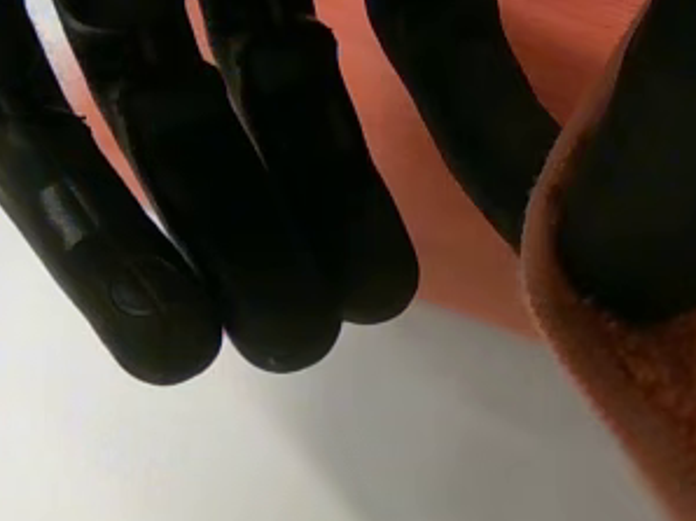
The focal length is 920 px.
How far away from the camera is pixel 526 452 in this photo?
16.5cm

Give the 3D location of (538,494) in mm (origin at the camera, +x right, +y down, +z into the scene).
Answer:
(34, 42, 161)

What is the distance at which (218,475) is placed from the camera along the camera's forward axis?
0.216 m

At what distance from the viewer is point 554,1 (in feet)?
0.642

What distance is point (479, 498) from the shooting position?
0.168 meters

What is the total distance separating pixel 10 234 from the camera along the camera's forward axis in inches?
12.79

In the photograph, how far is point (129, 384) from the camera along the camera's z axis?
250mm

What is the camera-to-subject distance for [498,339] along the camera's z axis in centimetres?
17.9

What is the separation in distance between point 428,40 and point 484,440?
0.242 ft

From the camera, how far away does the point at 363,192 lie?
0.451 feet

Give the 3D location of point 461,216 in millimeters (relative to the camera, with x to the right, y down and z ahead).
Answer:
(24, -9, 192)

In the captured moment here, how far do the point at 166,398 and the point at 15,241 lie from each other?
0.375 feet

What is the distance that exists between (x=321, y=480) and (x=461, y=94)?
0.298 feet

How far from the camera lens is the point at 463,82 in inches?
5.75

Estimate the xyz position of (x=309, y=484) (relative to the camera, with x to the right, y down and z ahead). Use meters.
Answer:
(-0.008, 0.049, 0.197)

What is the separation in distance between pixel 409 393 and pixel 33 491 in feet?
0.435
